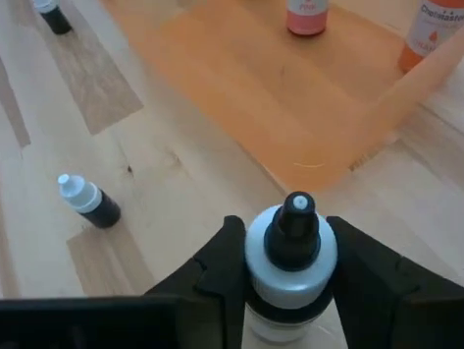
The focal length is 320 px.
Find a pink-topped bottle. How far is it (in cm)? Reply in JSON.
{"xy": [309, 9], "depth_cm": 24.8}
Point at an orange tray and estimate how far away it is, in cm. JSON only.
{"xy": [307, 97], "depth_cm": 24.4}
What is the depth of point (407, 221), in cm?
18.8
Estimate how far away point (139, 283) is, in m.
0.187
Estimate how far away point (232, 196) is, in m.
0.209
